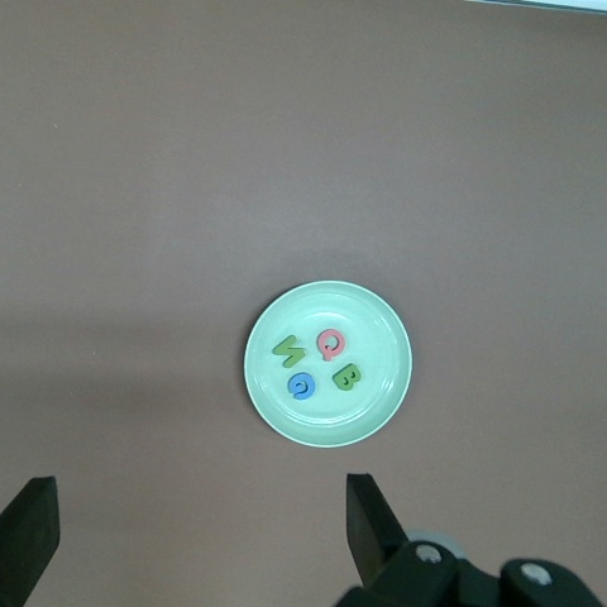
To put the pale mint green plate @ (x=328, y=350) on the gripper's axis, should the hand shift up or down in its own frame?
It's down in the gripper's frame.

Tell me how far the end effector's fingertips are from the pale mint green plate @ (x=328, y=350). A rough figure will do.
The gap is 44 centimetres.

